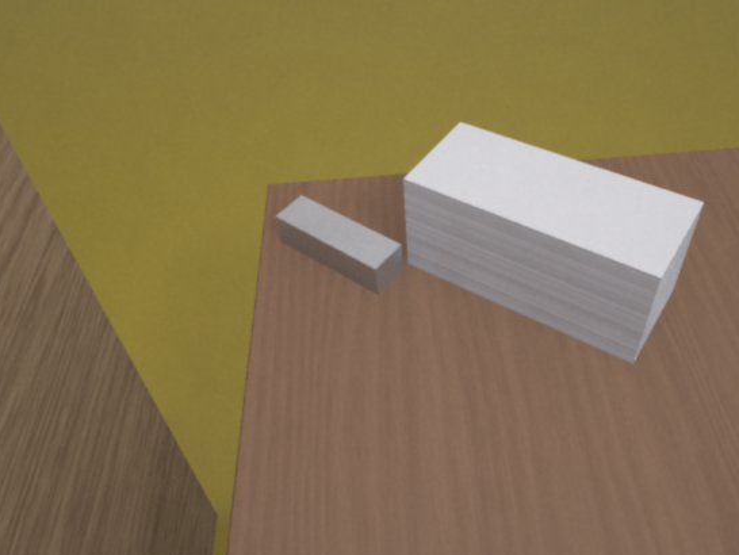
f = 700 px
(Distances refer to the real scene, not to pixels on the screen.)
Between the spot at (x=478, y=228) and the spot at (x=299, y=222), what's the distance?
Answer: about 179 millimetres
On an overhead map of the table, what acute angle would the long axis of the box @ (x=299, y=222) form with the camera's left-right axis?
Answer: about 39 deg
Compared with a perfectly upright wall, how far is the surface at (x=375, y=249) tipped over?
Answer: about 90 deg
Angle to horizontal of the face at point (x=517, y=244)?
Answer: about 90 deg
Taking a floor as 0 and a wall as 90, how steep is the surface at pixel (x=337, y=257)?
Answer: about 89 deg
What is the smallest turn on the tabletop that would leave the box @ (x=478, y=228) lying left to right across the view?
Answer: about 36 deg
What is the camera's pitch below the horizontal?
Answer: about 47 deg
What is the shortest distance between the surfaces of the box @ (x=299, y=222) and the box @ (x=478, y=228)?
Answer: about 9 millimetres
